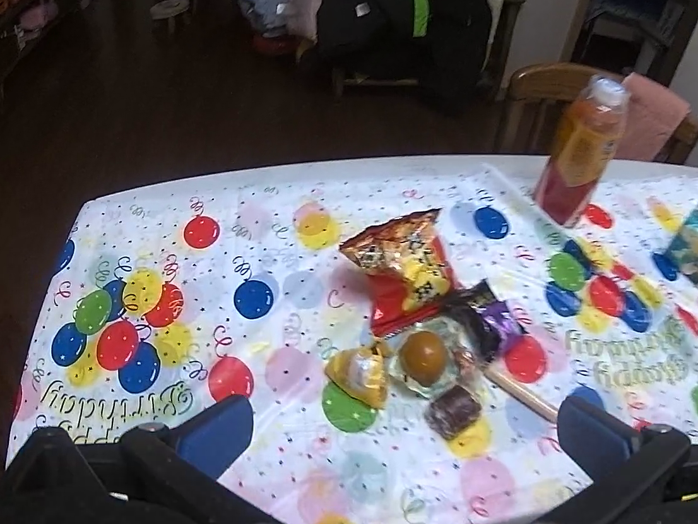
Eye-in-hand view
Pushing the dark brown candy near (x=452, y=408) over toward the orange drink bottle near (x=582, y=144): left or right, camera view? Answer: Right
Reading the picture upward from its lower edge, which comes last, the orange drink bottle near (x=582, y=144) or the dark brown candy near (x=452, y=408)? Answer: The orange drink bottle
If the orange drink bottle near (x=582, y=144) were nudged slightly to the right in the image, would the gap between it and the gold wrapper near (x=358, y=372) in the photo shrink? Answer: No
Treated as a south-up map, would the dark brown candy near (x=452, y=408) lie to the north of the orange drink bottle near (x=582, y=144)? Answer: Yes
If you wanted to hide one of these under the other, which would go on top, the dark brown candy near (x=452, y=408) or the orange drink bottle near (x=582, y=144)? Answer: The orange drink bottle
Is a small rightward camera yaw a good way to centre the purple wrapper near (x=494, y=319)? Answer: Yes
